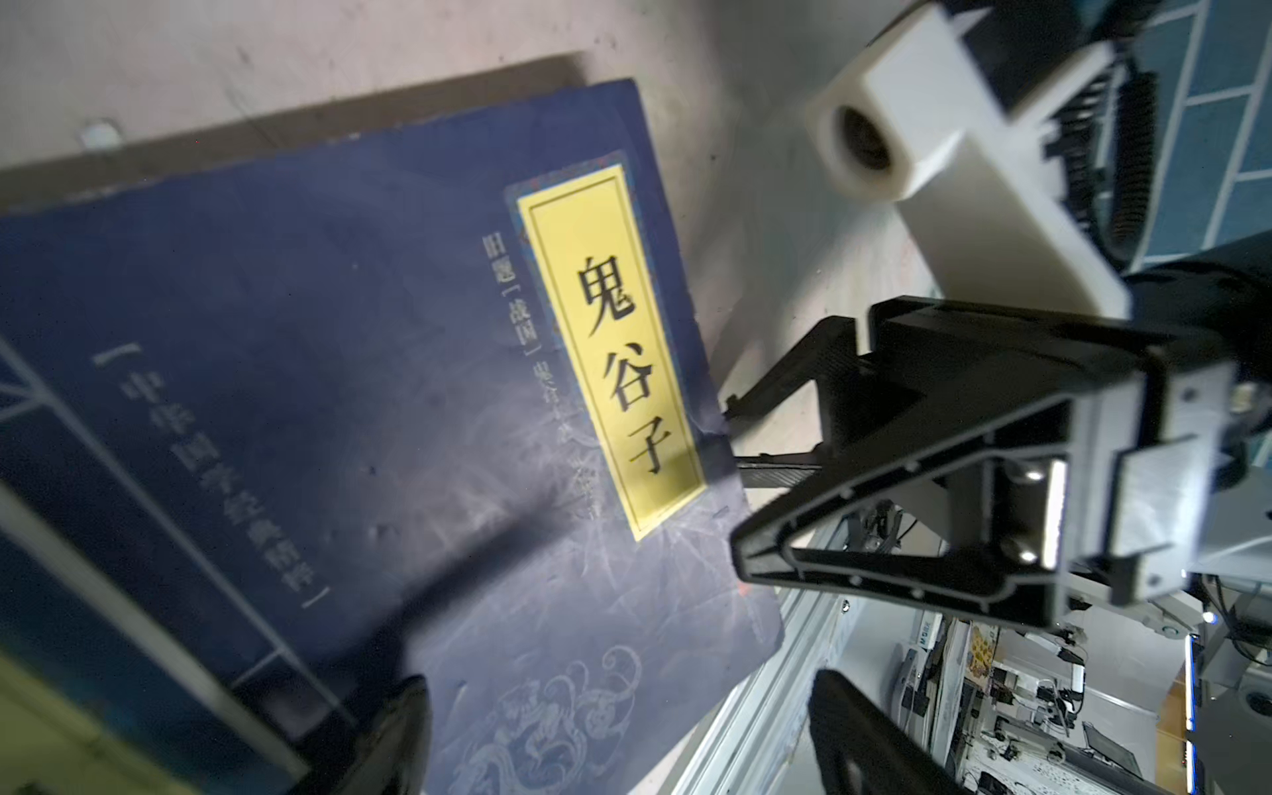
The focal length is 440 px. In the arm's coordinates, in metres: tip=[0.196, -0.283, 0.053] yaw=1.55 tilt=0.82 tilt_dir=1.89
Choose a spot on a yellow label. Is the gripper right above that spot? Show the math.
Yellow label: at (580, 222)
Where the gripper would land: (532, 629)
Error right in the image ~ 0.015 m
Error up in the image ~ 0.092 m
Image right, in the arm's axes = (cos(yaw), sin(yaw)) = (cos(1.55), sin(1.55)) = (0.021, 1.000)
Image up, in the arm's axes = (-sin(yaw), cos(yaw)) = (-1.000, 0.021)
Move = error right * image right + error up * image up = 0.015 * (0.021, 1.000) + 0.092 * (-1.000, 0.021) = (-0.092, 0.017) m
Target = tip + move = (0.196, -0.283) + (-0.092, 0.017) = (0.104, -0.266) m
Length of the move = sqrt((-0.092)**2 + 0.017**2) = 0.094 m
Lined up (within 0.02 m)? 0.094 >= 0.02, so no
